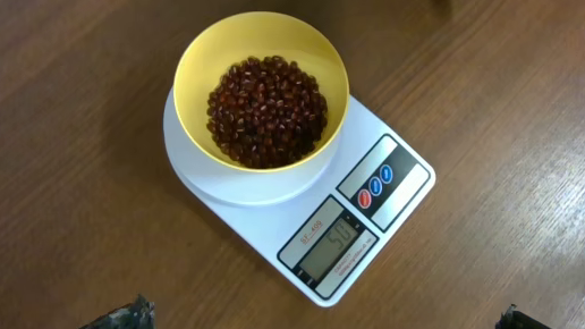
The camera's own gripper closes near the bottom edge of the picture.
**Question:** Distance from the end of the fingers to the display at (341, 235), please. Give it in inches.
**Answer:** ~8.3 inches

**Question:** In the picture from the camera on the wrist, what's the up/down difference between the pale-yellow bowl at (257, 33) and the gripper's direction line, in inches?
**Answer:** 2.4 inches up

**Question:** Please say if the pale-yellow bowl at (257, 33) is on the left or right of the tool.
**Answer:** Left

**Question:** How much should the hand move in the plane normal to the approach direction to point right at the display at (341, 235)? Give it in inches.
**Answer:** 0.4 inches right / 3.5 inches down

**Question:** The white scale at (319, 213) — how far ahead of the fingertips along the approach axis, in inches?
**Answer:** ~7.7 inches

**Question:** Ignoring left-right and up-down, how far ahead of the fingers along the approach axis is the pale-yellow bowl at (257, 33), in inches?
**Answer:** ~9.2 inches

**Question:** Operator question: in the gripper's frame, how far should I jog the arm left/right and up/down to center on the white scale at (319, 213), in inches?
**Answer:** 0.4 inches left / 2.9 inches down

